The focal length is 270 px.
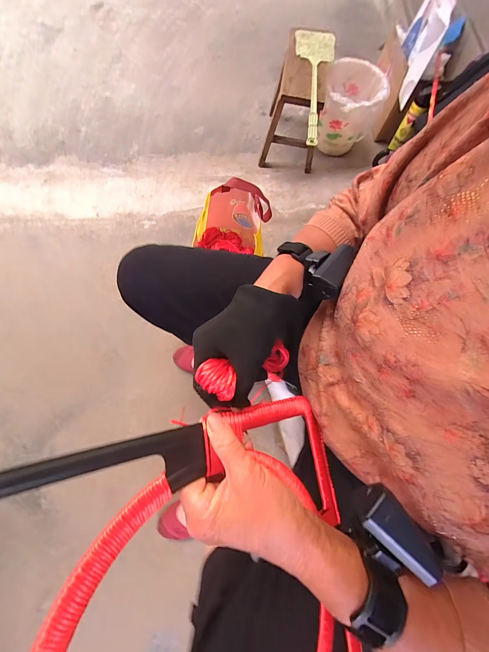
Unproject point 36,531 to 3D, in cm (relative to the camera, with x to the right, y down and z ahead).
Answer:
(-57.2, 56.4, 74.7)

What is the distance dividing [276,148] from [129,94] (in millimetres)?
650

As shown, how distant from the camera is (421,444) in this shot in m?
0.227

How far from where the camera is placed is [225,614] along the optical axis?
0.391 meters

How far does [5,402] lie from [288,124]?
1.421 metres

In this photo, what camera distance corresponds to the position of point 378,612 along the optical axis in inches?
7.42

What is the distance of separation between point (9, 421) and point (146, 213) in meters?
0.805

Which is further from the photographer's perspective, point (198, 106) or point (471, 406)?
point (198, 106)

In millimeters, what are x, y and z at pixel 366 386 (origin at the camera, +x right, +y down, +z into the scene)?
(119, 60, 267)

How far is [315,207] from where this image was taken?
1029 millimetres

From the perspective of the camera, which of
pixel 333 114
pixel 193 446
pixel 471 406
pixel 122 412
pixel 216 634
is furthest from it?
pixel 333 114

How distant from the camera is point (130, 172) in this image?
42.90 inches

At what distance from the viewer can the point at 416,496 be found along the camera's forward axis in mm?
241

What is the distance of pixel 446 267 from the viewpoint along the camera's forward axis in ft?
0.663

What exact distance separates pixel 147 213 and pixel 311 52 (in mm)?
725

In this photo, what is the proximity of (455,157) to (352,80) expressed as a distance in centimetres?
104.2

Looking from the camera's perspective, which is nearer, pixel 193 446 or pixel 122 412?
pixel 193 446

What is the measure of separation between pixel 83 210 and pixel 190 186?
1.330 ft

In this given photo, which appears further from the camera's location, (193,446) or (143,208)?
(143,208)

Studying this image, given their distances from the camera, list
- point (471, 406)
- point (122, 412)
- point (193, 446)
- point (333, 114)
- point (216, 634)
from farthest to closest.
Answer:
point (333, 114) > point (122, 412) > point (216, 634) > point (193, 446) > point (471, 406)

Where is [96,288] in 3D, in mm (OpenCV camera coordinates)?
(-534, -134, 984)

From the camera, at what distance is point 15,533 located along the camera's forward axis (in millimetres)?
733

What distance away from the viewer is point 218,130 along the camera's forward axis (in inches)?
43.26
